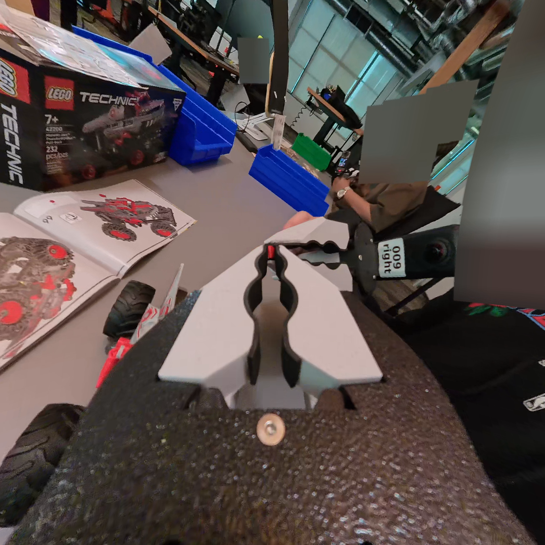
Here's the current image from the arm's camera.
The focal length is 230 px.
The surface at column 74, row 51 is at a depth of 26.7cm.
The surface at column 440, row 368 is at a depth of 27.3cm.
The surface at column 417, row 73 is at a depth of 446.9cm.
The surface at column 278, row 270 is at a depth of 12.8cm.
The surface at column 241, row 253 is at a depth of 43.4cm.
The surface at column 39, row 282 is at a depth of 21.5cm.
